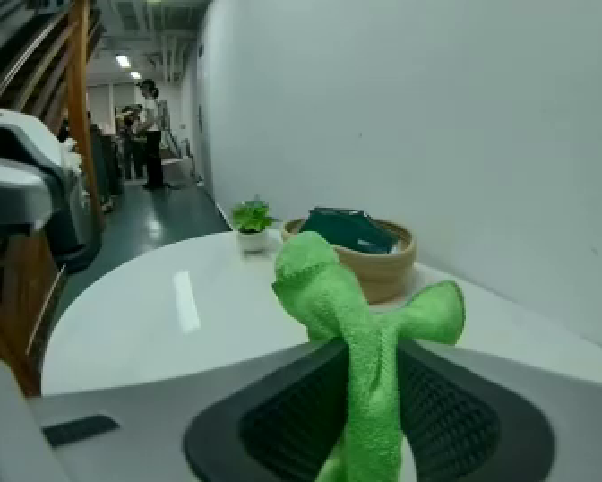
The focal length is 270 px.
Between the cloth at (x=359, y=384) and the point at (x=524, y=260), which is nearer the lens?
The cloth at (x=359, y=384).
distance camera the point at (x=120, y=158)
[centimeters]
378.2 centimeters.
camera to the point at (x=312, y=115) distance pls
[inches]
30.3 inches.
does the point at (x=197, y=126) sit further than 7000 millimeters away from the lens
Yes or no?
No.
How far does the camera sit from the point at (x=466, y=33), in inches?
11.3 inches.
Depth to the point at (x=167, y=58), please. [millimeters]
4032 millimeters.
